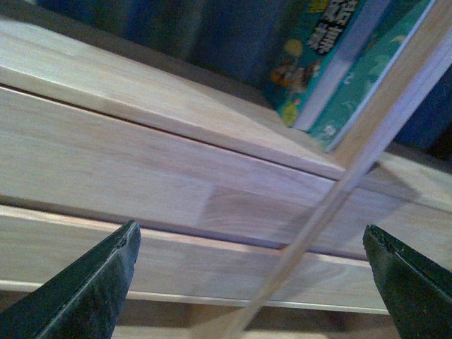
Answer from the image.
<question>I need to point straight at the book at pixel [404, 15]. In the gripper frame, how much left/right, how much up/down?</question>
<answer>Right: 207 millimetres / up: 66 millimetres.</answer>
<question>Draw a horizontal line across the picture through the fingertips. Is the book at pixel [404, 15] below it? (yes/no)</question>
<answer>No.</answer>
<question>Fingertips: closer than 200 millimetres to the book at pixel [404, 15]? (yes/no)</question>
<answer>No.</answer>
